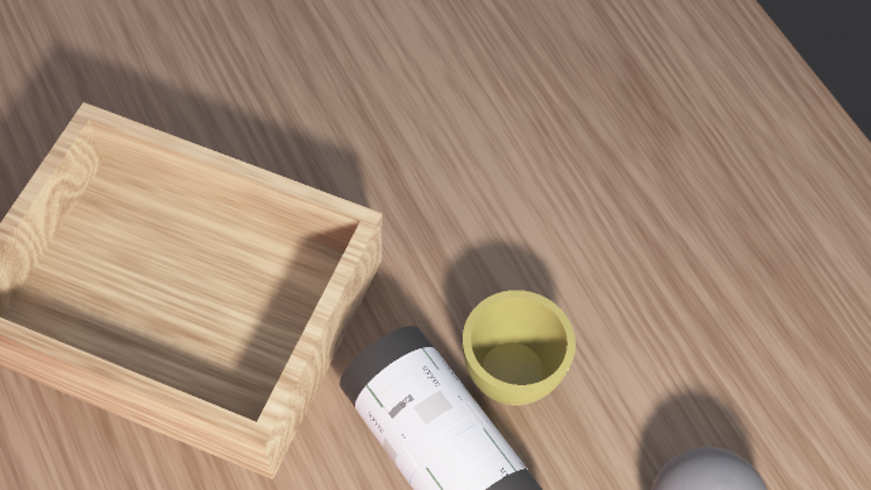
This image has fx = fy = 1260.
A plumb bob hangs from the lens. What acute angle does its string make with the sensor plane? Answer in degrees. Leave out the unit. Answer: 60
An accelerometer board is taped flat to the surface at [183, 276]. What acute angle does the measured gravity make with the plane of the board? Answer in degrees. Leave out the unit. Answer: 90
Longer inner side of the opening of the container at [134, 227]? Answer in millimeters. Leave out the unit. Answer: 167
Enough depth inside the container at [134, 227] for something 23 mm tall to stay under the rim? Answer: Yes
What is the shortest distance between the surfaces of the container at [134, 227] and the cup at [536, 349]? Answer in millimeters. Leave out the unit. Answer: 65
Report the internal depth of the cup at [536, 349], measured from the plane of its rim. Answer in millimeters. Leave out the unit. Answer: 38
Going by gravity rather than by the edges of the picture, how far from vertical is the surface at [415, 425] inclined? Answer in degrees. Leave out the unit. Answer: 63
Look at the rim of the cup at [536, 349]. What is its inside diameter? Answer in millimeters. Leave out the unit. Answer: 51
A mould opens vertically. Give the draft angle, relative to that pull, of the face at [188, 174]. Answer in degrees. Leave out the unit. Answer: 0
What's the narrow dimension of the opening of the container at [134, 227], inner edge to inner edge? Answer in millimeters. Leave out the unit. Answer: 127
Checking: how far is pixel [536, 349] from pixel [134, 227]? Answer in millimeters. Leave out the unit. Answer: 241
